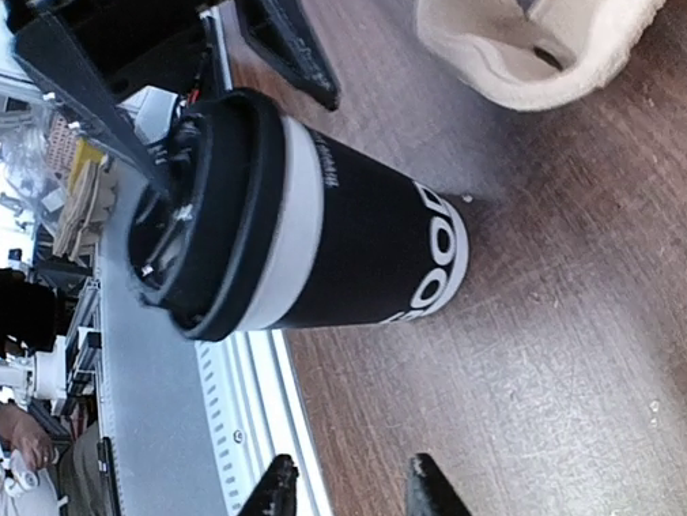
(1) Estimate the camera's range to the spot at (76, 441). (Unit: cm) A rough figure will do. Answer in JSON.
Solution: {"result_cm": 84}
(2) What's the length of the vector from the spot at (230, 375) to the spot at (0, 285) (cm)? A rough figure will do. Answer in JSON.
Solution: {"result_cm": 274}
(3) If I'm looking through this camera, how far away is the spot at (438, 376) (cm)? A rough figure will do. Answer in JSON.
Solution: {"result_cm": 21}
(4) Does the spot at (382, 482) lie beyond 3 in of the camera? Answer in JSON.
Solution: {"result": true}
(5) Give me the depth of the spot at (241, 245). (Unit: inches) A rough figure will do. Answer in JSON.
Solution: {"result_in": 5}
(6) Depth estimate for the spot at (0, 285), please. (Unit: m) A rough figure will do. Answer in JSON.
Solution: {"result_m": 2.25}
